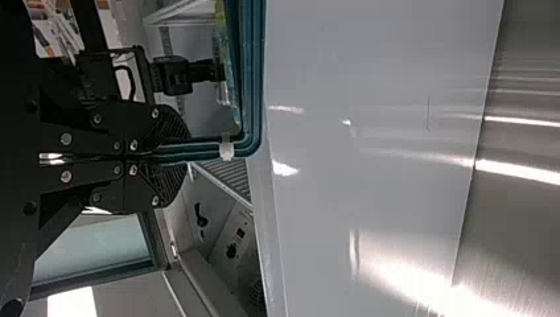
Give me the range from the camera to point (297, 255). 31.2 centimetres.
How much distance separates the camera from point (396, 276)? 49.3 centimetres.
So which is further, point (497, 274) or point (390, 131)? Point (497, 274).
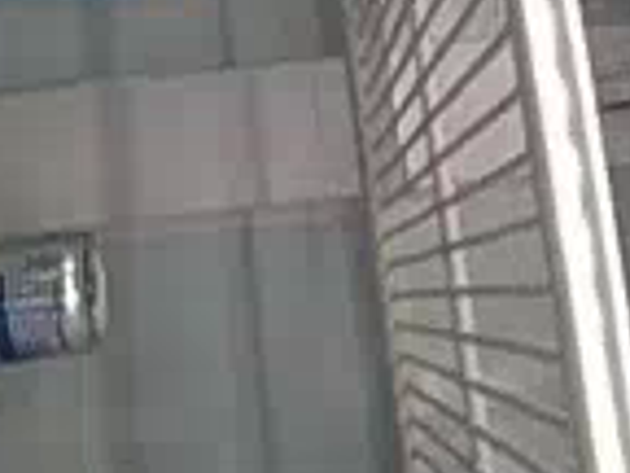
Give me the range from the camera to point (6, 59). 56.5 centimetres.
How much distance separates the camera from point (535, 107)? 22.1 centimetres.
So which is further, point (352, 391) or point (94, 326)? Point (352, 391).
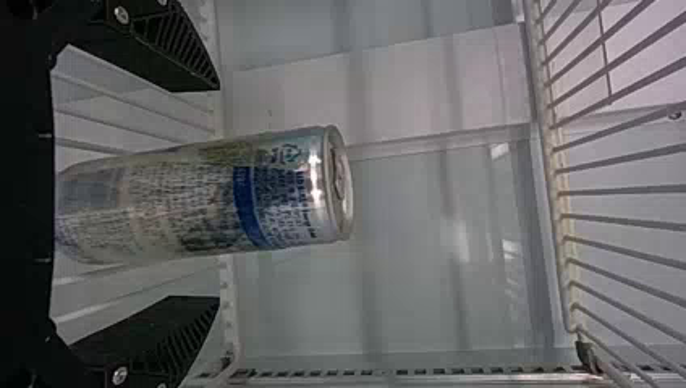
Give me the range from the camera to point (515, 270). 29.4 centimetres.
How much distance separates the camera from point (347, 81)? 31.0 centimetres.
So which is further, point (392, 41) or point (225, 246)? Point (392, 41).
